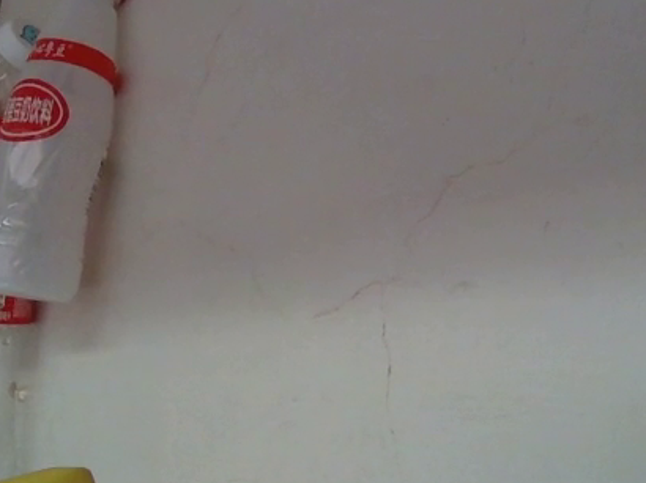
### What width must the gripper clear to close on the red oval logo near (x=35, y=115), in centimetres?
3.5

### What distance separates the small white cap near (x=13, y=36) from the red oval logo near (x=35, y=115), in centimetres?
10.6

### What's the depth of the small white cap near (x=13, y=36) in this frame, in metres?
0.387

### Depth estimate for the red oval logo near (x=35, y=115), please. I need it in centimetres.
32.3

